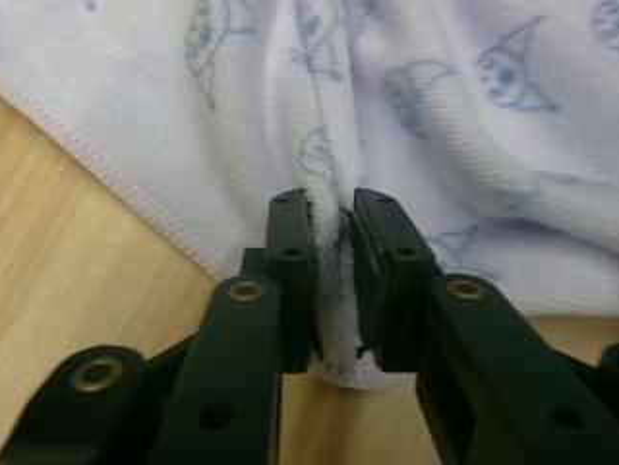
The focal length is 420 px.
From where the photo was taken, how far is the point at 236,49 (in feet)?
0.402

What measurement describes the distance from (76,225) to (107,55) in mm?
51

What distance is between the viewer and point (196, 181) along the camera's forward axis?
11.5cm

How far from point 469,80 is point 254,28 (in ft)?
0.226

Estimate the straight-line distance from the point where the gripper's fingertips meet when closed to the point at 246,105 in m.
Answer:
0.047

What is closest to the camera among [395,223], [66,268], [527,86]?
[395,223]

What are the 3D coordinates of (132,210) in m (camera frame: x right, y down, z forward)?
(-0.050, -0.006, 0.117)

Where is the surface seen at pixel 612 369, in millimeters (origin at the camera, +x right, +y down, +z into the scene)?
(44, 20, 62)

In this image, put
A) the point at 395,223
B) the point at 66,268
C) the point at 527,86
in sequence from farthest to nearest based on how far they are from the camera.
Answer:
the point at 527,86
the point at 66,268
the point at 395,223

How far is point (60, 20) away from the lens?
0.122 metres

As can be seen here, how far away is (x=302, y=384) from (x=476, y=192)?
0.226 ft

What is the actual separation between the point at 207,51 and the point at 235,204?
49 millimetres

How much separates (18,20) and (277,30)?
75 millimetres

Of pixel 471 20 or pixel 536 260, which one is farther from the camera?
pixel 471 20

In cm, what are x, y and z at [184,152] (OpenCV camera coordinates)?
(-3.6, -2.3, 11.9)

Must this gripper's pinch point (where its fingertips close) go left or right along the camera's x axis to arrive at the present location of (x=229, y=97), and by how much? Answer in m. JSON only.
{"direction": "left", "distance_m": 0.030}

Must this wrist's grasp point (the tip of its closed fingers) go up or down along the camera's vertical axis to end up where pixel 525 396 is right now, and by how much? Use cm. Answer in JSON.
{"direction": "down", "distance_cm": 1.8}

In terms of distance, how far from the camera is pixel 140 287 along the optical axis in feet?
0.371

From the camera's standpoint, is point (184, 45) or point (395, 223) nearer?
point (395, 223)

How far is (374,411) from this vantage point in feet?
0.361

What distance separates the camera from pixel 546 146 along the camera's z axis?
127 mm

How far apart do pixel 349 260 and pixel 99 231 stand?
7.0 centimetres

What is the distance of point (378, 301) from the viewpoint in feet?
0.279

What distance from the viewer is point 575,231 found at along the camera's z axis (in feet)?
0.358

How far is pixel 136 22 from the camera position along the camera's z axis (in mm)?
126

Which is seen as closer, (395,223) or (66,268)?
(395,223)

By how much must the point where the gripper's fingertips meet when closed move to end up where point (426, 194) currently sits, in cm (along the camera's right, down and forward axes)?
(2.5, -1.2, 0.4)
